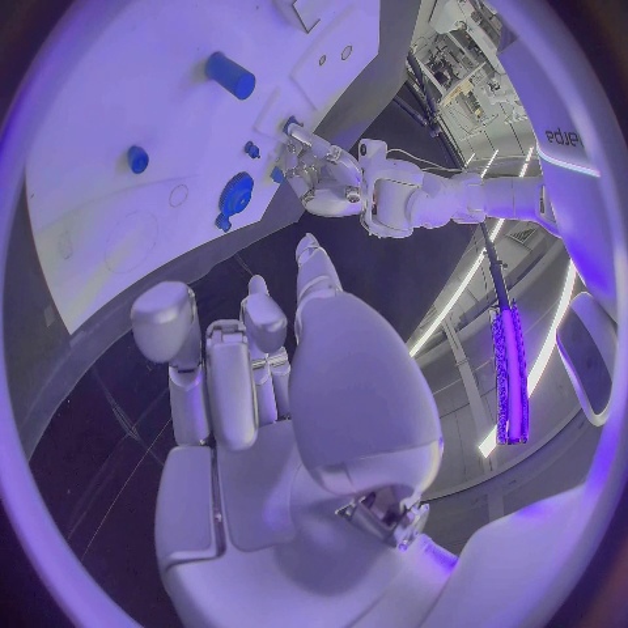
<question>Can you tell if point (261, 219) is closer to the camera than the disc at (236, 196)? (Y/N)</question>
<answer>N.</answer>
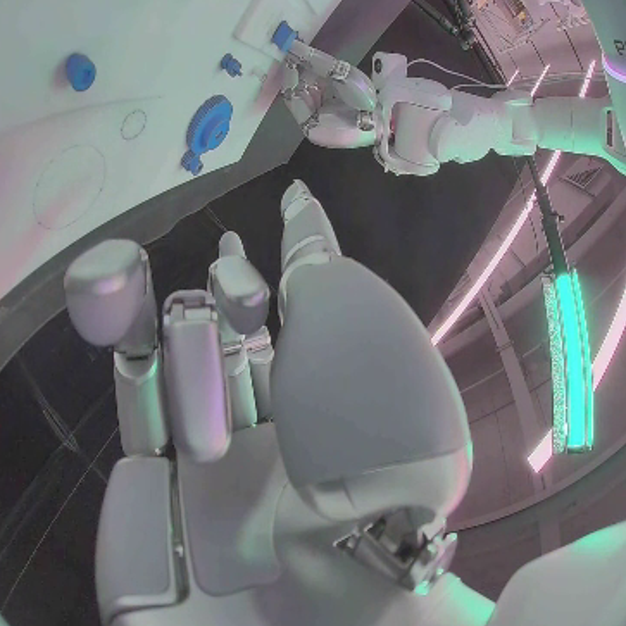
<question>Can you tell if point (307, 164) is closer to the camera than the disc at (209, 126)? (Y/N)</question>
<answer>N.</answer>
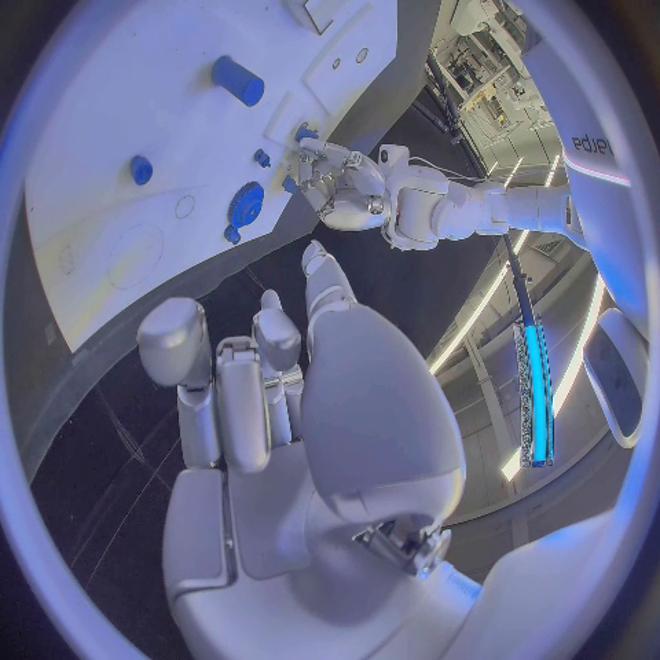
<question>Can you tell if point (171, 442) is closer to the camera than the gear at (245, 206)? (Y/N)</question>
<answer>N.</answer>
